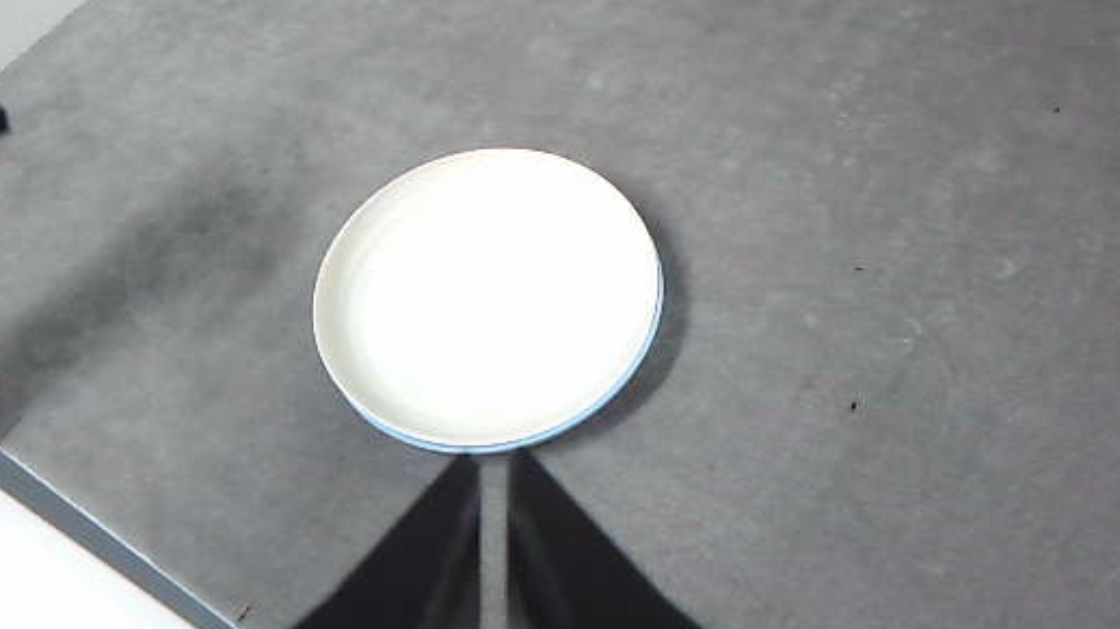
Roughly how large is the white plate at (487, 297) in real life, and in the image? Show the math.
Real size: about 20.0 cm
Edges: (332, 378), (641, 223)
Size in the image = sqrt((641 - 332)^2 + (378 - 223)^2) = 346 px
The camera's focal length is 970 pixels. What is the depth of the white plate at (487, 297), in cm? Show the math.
Distance = focal length * real size / size in the image = 970 * 20.0 / 346 = 56.1 cm
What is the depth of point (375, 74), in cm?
74.4
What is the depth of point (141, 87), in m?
0.798
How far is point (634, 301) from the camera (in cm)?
55.4
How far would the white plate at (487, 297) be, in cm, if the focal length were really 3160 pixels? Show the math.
Distance = focal length * real size / size in the image = 3160 * 20.0 / 346 = 182.7 cm
